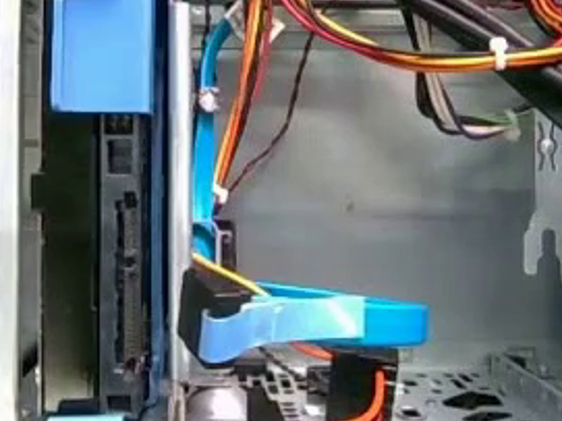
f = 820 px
Q1. Distance of the spot at column 210, row 343 from the lens, in cm? Reply in plain English.
A1. From the lens, the spot at column 210, row 343 is about 13.9 cm away.

Q2. What's the distance to the spot at column 135, row 382 from the camera position, in cm? Reply in plain English.
A2. The spot at column 135, row 382 appears at a camera distance of 18.5 cm.

Q3. Which is closest to the camera between the spot at column 330, row 94 and the spot at column 179, row 395? Reply in plain English.
A3. The spot at column 330, row 94 and the spot at column 179, row 395 differ in depth, and the closer of them is the spot at column 179, row 395.

Q4. For this image, is the spot at column 484, row 270 less than 20 cm away from the camera?
A4. no

Q5. Looking at this photo, what's the depth of the spot at column 90, row 173, in cm? Reply in plain English.
A5. The estimated depth of the spot at column 90, row 173 from the camera is 17.9 cm.

Q6. Less than 30 cm between the lens and the spot at column 100, row 380?
A6. yes

